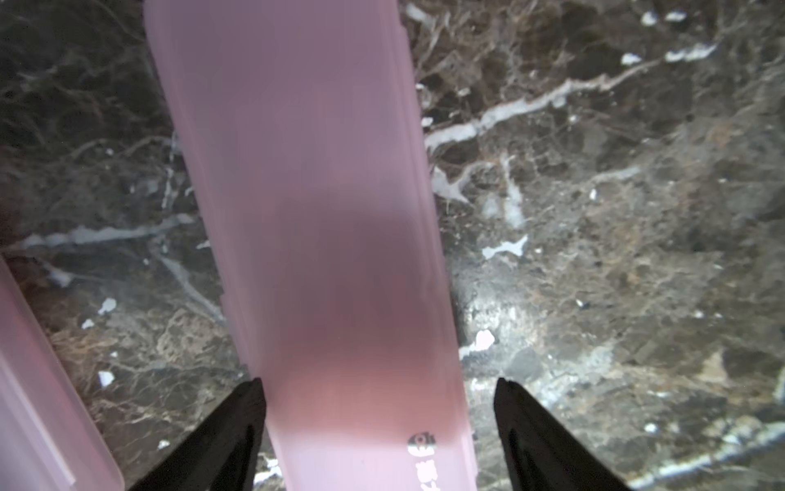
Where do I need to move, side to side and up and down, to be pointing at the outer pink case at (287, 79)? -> left: 0.03 m, up: 0.09 m
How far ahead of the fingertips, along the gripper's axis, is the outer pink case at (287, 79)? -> 0.05 m
